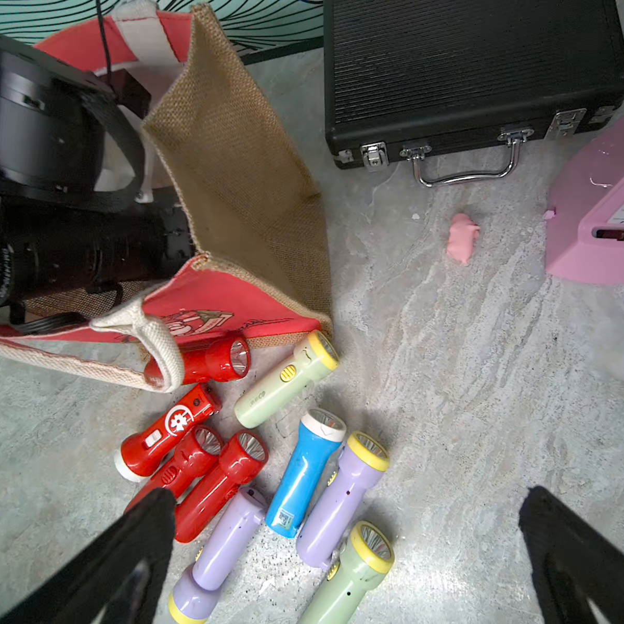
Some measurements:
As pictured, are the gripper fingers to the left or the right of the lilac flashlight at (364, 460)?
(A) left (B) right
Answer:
A
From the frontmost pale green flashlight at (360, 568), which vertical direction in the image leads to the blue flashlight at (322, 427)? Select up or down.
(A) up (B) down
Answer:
A
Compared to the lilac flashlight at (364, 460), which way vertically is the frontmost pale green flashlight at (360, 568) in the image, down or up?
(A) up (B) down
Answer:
B
